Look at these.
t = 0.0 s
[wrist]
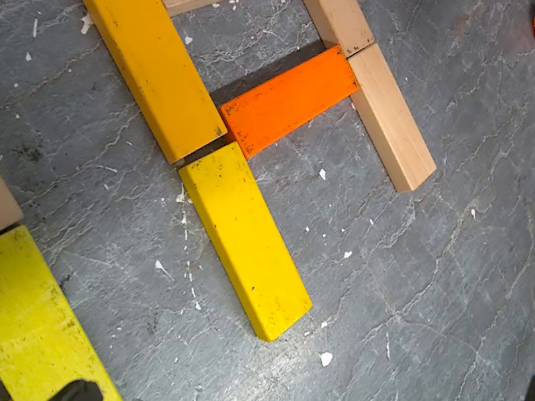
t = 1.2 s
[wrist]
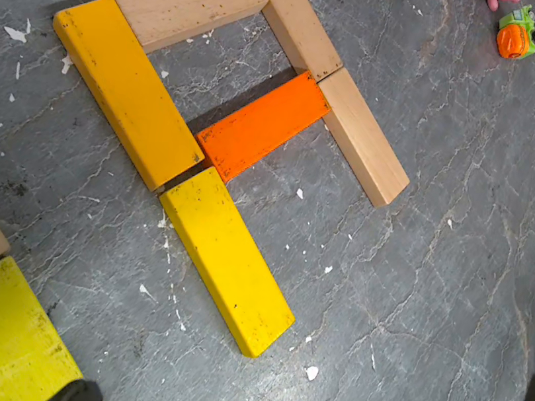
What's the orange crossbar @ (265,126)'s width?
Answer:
Approximately 2.8 cm.
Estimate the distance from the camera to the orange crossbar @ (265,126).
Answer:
Approximately 25.8 cm.
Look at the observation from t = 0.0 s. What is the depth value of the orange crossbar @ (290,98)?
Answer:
Approximately 24.4 cm.
